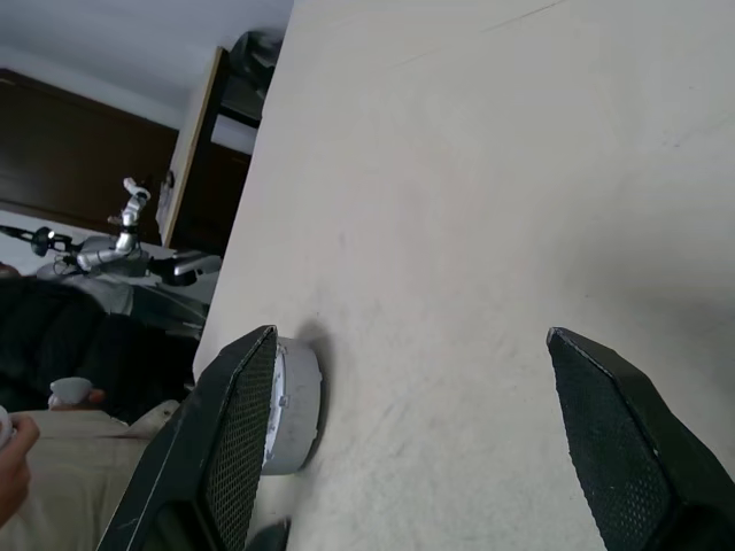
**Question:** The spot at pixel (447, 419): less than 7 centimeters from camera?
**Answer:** no

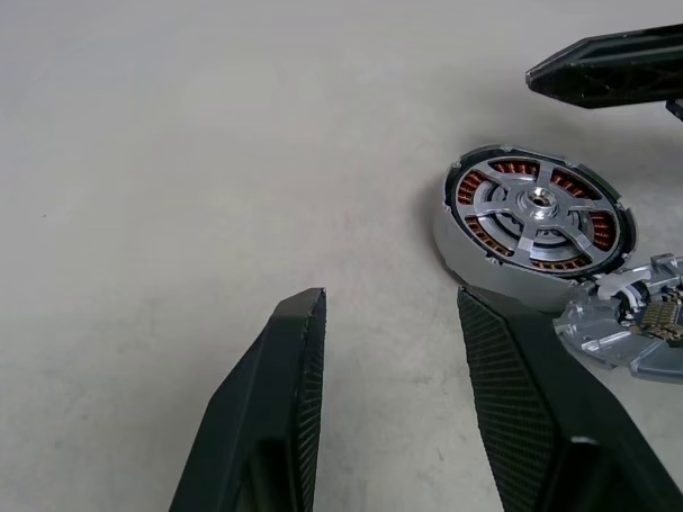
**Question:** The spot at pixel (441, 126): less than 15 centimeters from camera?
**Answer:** no

